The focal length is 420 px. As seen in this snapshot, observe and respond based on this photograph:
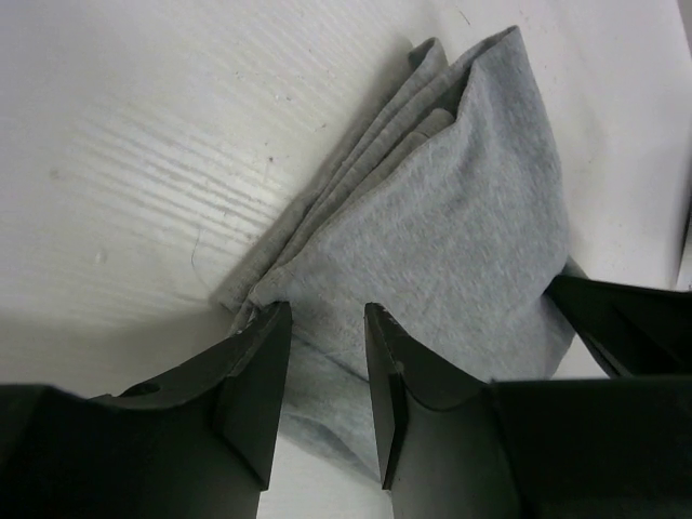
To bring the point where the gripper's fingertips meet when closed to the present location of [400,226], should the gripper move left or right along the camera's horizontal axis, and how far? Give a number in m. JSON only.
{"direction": "right", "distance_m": 0.031}

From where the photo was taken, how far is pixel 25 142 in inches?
4.22

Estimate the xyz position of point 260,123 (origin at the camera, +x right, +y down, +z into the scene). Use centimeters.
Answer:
(-2.8, -5.0, 14.8)

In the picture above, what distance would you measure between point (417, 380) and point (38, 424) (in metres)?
0.059

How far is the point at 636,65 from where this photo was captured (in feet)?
1.279

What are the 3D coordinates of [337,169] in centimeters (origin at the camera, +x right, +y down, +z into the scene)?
(0.0, -3.9, 17.0)

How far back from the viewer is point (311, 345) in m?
0.163

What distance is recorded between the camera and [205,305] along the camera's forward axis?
143 millimetres

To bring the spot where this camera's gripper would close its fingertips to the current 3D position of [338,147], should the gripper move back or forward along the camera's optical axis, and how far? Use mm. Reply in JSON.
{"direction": "forward", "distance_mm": 23}

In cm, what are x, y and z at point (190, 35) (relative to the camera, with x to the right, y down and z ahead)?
(-4.6, -7.2, 13.0)

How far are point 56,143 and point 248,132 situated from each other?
5.8cm

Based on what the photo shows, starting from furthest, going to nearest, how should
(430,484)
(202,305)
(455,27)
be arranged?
1. (455,27)
2. (202,305)
3. (430,484)

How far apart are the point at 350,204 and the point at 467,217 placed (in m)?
0.066

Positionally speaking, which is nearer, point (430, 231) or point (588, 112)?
point (430, 231)

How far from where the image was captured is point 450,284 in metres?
0.206

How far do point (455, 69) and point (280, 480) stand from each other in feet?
0.608

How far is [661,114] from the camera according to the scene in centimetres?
45.6

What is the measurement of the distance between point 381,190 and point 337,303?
1.85 inches

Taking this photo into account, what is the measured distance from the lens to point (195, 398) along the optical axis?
0.066 meters

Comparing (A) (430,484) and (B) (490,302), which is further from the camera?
(B) (490,302)

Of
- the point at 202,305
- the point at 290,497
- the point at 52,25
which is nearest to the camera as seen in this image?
the point at 52,25

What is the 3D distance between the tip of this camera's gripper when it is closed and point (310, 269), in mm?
17

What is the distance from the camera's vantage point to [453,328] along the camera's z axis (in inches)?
8.46

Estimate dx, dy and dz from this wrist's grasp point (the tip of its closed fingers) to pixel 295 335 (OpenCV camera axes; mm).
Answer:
(-11, 10, 10)

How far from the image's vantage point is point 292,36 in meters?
0.153

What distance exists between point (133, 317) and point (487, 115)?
160 millimetres

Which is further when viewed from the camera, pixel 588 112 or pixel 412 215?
pixel 588 112
